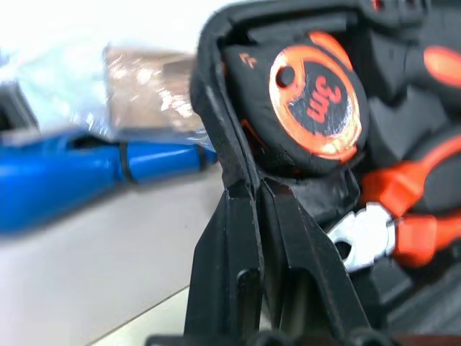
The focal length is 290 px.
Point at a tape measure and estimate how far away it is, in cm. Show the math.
Location: (297, 94)
Edge pixels: (289, 45), (310, 172)
Span in pixels = sqrt((310 - 289)**2 + (172 - 45)**2) = 129 px
Actual span ~ 4.6 cm
Depth = focal length * actual span / span in pixels = 290 * 4.6 / 129 = 10.3 cm
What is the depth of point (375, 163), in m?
0.13
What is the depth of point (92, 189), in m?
0.23
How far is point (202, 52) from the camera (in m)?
0.09
